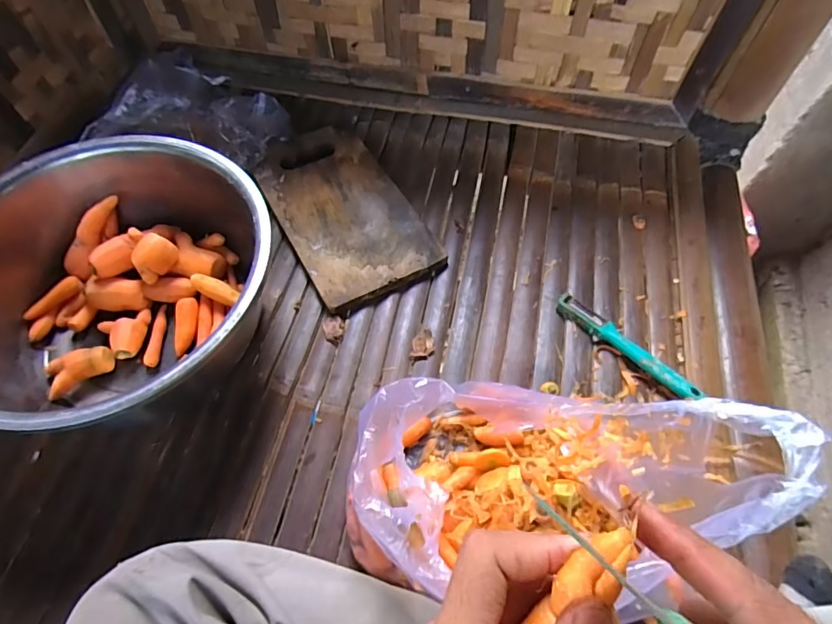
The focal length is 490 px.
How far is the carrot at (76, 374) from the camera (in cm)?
50.2
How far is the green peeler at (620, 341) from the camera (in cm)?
51.6
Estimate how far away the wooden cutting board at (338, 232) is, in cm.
62.2
